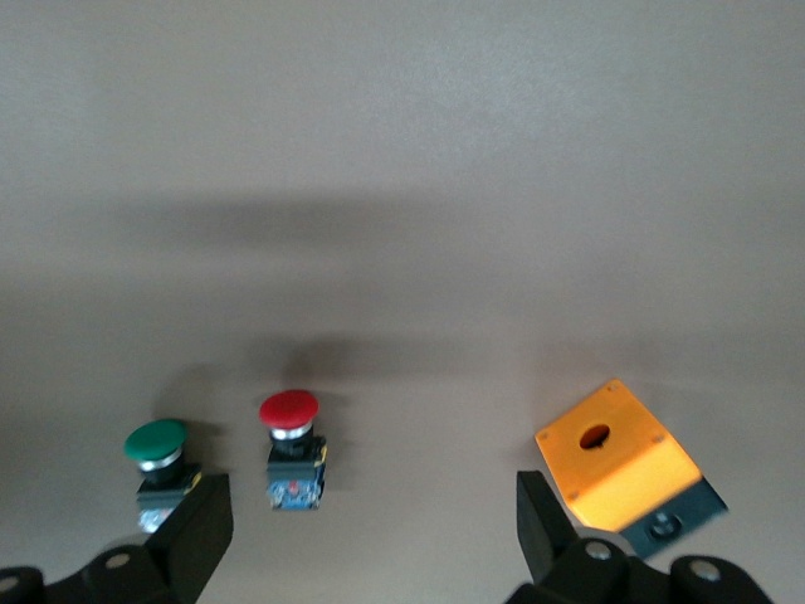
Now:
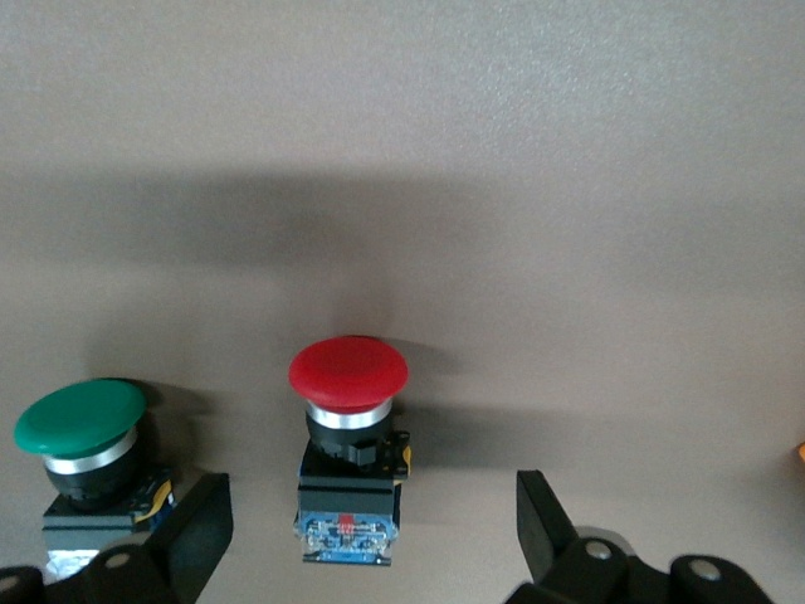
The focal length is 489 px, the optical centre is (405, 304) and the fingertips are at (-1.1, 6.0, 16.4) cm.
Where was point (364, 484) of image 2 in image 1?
[299, 465]
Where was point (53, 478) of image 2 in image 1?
[142, 472]
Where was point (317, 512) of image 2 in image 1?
[278, 482]
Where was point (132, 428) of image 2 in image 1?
[180, 446]
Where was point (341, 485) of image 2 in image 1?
[287, 467]
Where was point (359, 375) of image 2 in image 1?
[293, 410]
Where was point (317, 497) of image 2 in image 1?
[276, 474]
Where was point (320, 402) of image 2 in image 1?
[274, 426]
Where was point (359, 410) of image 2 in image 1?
[294, 428]
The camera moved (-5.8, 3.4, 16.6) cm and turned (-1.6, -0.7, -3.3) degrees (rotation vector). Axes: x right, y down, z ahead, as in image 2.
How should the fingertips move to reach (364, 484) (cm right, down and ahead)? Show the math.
In image 1: (299, 465)
Lens distortion: small
Without the rotation = (299, 465) rotated by (1.6, 0.7, 3.3) degrees = (298, 443)
Parallax in x = 298 - 364 = -66 px
Pixels from centre = 298 - 405 = -107 px
Depth = (focal length * move right - pixels from centre * move ahead) / parallax = (489 * (-5.8) - (-107) * 16.6) / (-66) = (-2836.2 - (-1776.2)) / (-66) = -1060 / (-66) = 16.1 cm
Right of the camera = (x - centre x) * depth / focal length = (364 - 405) * 16.1 / 489 = -1.3 cm
Down from the camera = (y - centre y) * depth / focal length = (484 - 304) * 16.1 / 489 = 5.9 cm
Offset = (right, down, depth) - fingertips = (-1.3, 5.9, 16.1) - (-1.1, 6.0, 16.4) = (-0.2, -0.1, -0.3) cm
Would closing now pinch that exact spot? yes
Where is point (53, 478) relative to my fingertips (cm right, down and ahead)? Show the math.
In image 1: (142, 472)
Lens distortion: small
Without the rotation = (142, 472) rotated by (1.6, 0.7, 3.3) degrees = (143, 441)
Parallax in x = 143 - 53 = 90 px
Pixels from centre = 143 - 405 = -262 px
Depth = (focal length * move right - pixels from centre * move ahead) / parallax = (489 * (-5.8) - (-262) * 16.6) / 90 = (-2836.2 - (-4349.2)) / 90 = 1513 / 90 = 16.8 cm
Right of the camera: about -12.3 cm
Down from the camera: about 6.1 cm
Offset = (right, down, depth) - fingertips = (-12.3, 6.1, 16.8) - (-1.1, 6.0, 16.4) = (-11.2, 0.1, 0.4) cm
Would closing now pinch that exact spot? no
